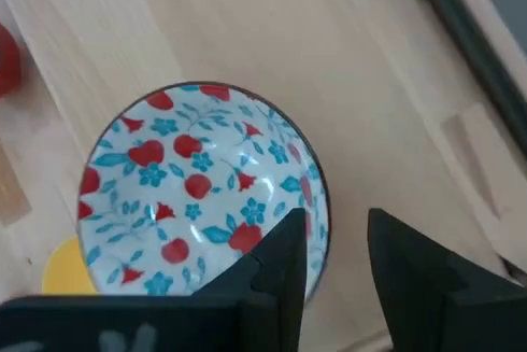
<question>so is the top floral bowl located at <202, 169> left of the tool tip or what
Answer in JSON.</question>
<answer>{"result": true}</answer>
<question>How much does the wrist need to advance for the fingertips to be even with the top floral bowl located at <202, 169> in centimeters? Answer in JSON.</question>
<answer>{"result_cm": 7.2}</answer>
